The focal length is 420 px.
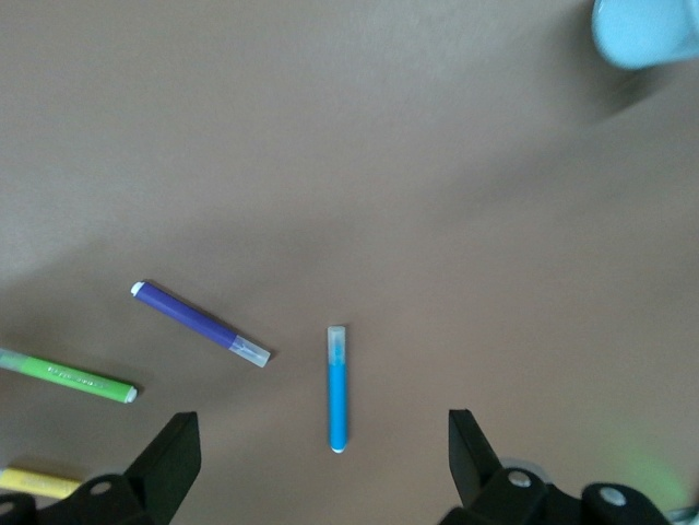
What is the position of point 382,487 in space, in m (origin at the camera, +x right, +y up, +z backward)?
(0.033, -0.239, -0.451)

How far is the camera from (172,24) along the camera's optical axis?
31.1cm

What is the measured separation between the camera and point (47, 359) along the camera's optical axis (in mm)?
386

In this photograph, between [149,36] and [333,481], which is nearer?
[149,36]

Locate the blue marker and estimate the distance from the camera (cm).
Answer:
(338,394), 39.7 cm

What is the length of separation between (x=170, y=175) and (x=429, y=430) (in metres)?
0.344

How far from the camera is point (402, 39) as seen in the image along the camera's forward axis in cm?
32.2

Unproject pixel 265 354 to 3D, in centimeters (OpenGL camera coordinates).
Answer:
(-7.9, -8.3, -38.9)

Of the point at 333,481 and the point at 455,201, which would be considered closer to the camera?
the point at 455,201

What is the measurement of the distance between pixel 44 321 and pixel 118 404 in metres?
0.102

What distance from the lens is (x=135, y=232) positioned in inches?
14.00

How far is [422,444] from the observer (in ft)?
1.431

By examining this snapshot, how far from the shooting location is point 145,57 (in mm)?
317

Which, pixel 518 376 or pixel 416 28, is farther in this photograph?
pixel 518 376

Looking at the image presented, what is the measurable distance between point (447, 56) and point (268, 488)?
0.446 m

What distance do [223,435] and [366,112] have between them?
335 mm

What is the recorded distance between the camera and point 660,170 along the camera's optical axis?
0.361 meters

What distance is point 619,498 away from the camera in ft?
0.304
